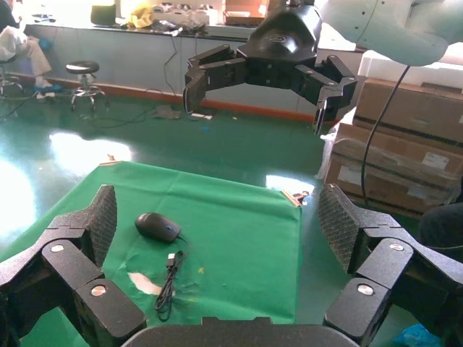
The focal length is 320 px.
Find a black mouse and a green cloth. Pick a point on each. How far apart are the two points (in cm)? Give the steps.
Black mouse: pixel (156, 227), depth ≈ 65.2 cm
Green cloth: pixel (237, 218), depth ≈ 72.9 cm
Gap across the image ≈ 17.7 cm
Depth gap = 72.9 - 65.2 = 7.7 cm
Straight-line distance = sqrt(gap across the image^2 + depth gap^2) = sqrt(17.7^2 + 7.7^2) = 19.3 cm
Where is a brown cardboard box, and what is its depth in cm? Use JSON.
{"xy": [446, 119], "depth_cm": 157.2}
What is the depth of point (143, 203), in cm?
75.6
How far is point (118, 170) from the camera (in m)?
0.869
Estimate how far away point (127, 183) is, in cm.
82.1
